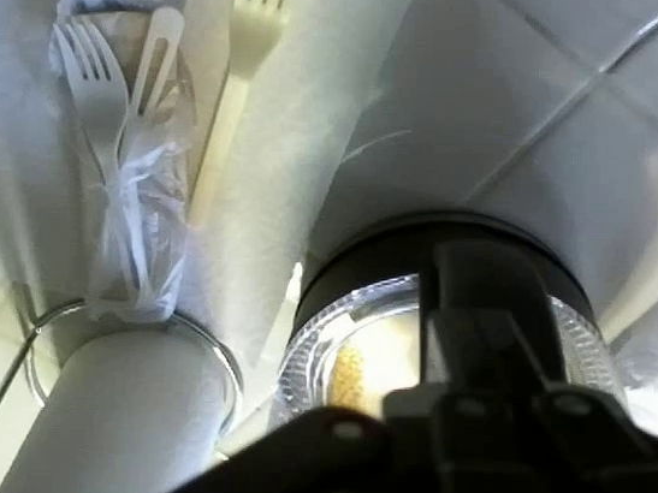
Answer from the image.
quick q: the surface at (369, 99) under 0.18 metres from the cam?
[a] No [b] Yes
[a] No
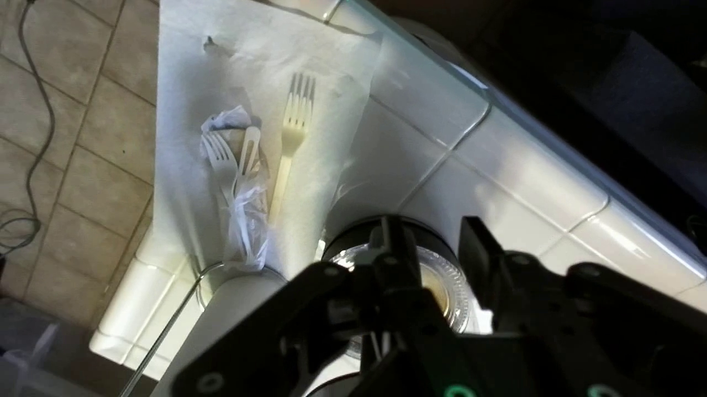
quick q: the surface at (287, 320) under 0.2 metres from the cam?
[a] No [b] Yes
[b] Yes
